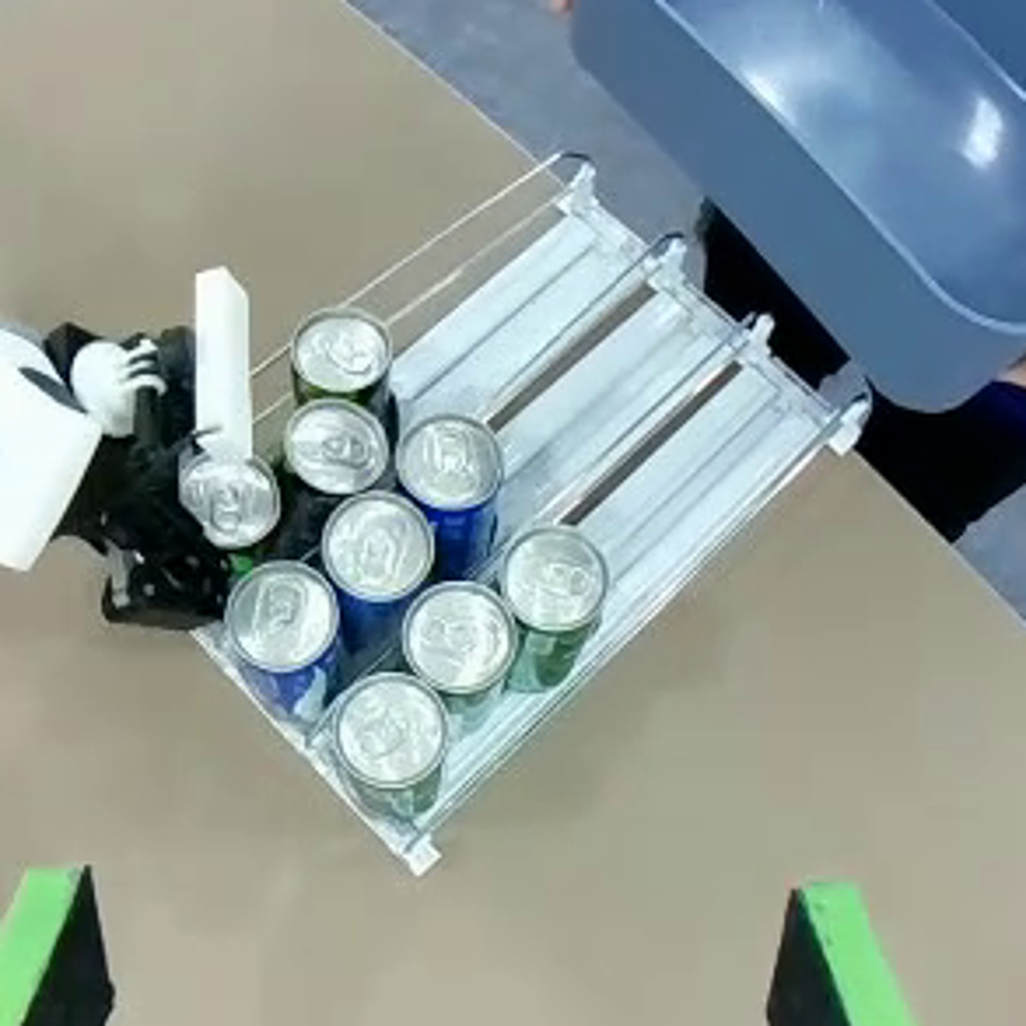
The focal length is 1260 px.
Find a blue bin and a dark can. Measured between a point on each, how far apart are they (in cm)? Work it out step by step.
Blue bin: at (905, 89), depth ≈ 56.9 cm
Dark can: at (555, 576), depth ≈ 57.9 cm
Offset across the image ≈ 30.2 cm
Depth offset = 57.9 − 56.9 = 1.0 cm
Total distance = √(offset across the image² + depth offset²) = √(30.2² + 1.0²) = 30.2 cm
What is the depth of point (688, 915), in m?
0.66
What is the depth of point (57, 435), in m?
0.45
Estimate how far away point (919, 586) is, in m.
0.72
